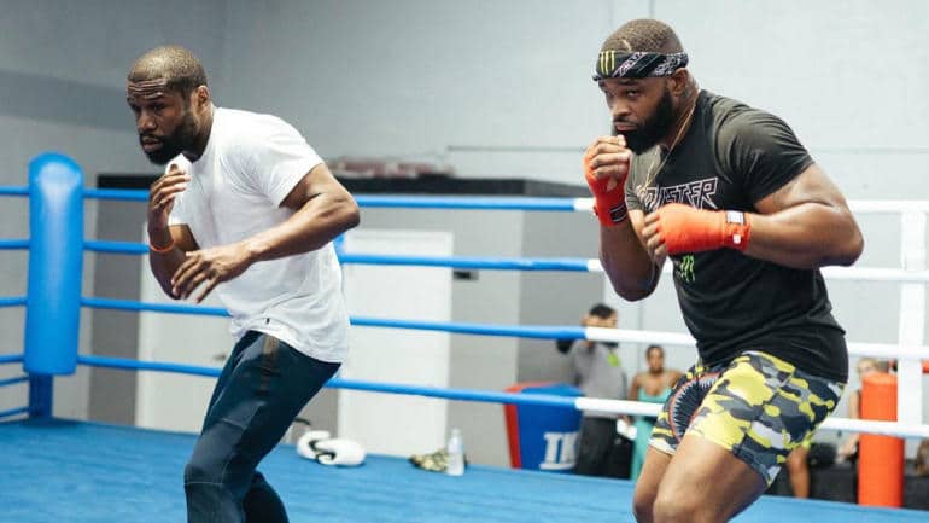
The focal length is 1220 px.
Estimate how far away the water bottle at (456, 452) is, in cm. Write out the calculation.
Edge pixels: (456, 428), (455, 476)
Actual size: about 17.9 cm
Size in pixels = sqrt((456 - 455)^2 + (476 - 428)^2) = 48 px
Depth = focal length * actual size / size in pixels = 1220 * 17.9 / 48 = 455.0 cm
